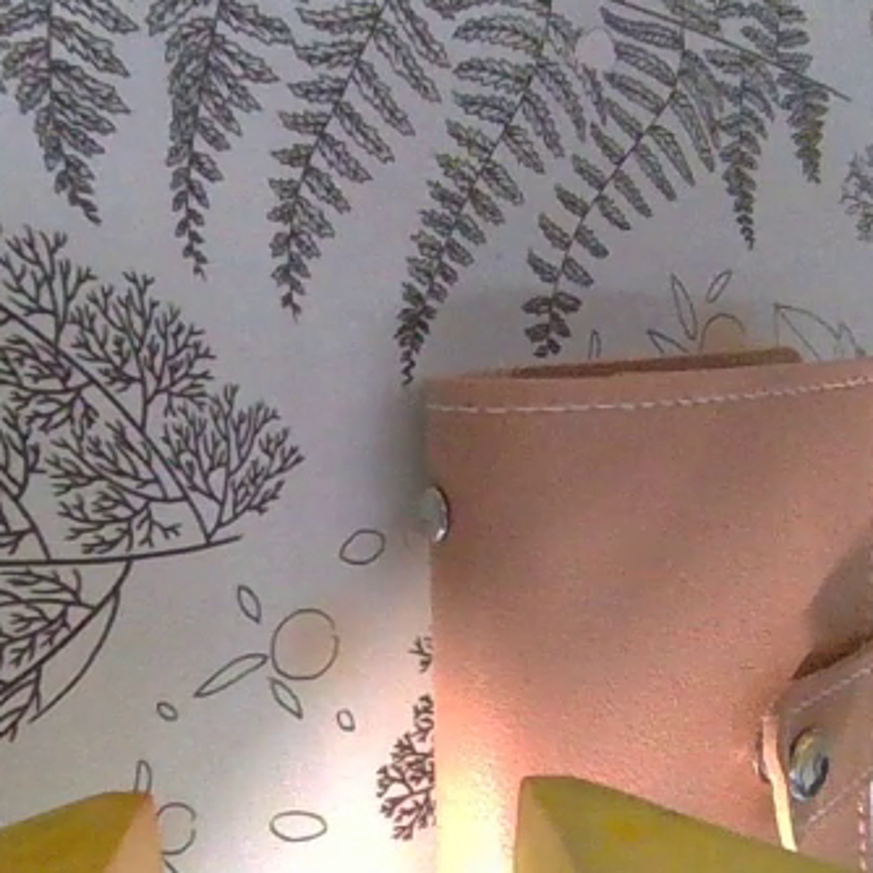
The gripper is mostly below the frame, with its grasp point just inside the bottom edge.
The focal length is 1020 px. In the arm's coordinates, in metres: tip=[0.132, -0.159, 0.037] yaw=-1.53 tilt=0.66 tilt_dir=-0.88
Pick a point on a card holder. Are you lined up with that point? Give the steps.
Card holder: at (662, 526)
Where the gripper would land, going straight down: (211, 746)
Offset right in the picture: about 0.048 m
Offset up in the picture: about 0.024 m
Picture right, in the arm's axes = (cos(yaw), sin(yaw)) = (cos(-1.53), sin(-1.53)) = (0.041, -0.999)
Picture up, in the arm's axes = (-sin(yaw), cos(yaw)) = (0.999, 0.041)
Move = offset right * picture right + offset up * picture up = 0.048 * (0.041, -0.999) + 0.024 * (0.999, 0.041) = (0.026, -0.047) m
Goal = tip + move = (0.132, -0.159) + (0.026, -0.047) = (0.158, -0.206) m
Length of the move = sqrt(0.026^2 + (-0.047)^2) = 0.054 m
Lined up (within 0.02 m)? 0.054 >= 0.02, so no
